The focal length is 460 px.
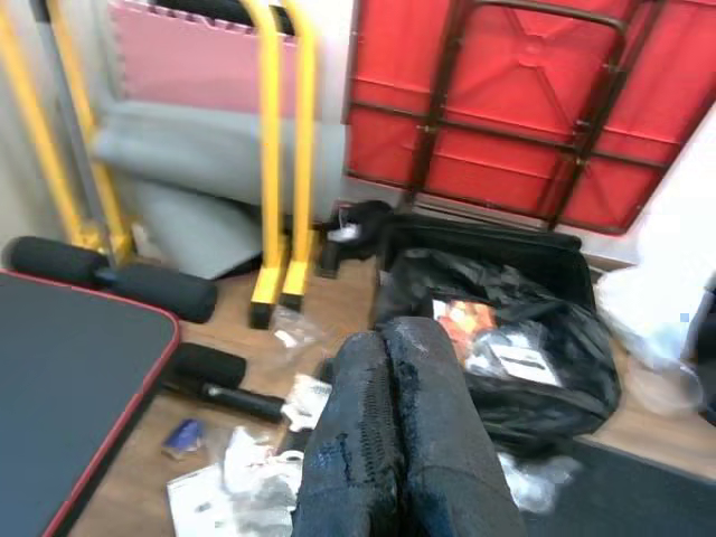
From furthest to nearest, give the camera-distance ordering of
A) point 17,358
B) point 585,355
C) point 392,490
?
point 585,355 > point 17,358 > point 392,490

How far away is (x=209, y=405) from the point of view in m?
0.968

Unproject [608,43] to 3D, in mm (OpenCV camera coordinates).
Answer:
(536, -494, 991)

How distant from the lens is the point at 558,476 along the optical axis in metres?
0.908

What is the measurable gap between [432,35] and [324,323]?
29.27 inches

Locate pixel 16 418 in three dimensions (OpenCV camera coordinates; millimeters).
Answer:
(-347, 151, 451)

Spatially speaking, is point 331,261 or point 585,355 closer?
point 585,355

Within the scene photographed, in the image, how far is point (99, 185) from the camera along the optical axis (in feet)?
3.682

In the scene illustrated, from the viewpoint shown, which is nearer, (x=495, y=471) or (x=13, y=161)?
(x=495, y=471)

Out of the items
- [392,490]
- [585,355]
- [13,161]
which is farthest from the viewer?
[13,161]

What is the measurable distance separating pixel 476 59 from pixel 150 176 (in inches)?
32.09

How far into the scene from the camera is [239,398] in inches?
37.15

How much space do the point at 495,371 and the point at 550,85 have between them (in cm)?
68.5

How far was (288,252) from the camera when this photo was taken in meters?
1.292

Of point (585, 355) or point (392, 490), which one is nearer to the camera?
point (392, 490)

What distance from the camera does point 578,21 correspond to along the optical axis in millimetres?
977

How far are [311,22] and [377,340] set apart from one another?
3.047 ft

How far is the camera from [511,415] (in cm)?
88.5

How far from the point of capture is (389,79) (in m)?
1.142

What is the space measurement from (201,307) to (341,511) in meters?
0.555

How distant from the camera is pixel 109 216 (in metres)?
1.194

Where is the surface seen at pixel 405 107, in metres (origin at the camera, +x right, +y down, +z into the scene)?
(0.109, -0.415, 1.176)

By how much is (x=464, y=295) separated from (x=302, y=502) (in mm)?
1012
